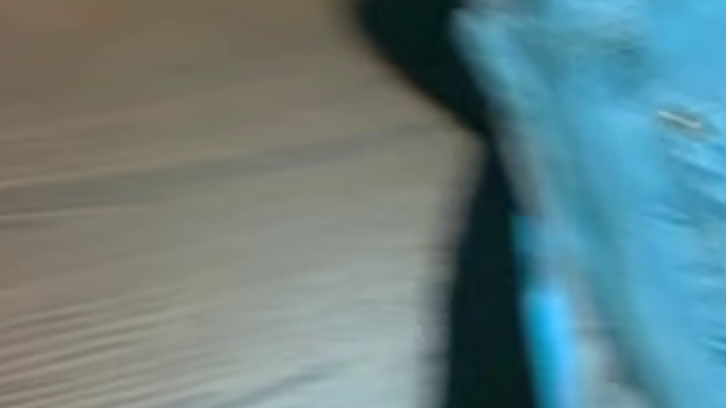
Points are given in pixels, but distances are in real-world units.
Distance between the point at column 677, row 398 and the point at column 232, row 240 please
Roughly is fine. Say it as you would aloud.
One hundred seventy-three millimetres
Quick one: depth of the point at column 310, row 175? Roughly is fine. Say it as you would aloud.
Three hundred forty millimetres
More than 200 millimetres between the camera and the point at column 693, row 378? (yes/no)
Yes
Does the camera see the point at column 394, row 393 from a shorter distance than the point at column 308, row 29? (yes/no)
Yes
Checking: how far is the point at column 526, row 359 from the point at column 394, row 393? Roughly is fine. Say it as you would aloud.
Fifty millimetres
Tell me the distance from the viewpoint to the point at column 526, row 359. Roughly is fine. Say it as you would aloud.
Three hundred one millimetres
